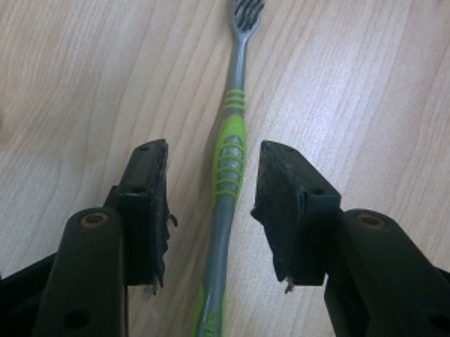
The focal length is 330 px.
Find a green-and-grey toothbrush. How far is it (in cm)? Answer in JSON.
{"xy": [228, 168], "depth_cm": 12.9}
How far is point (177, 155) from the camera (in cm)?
14.1
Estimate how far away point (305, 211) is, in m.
0.072
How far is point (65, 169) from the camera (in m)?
0.140
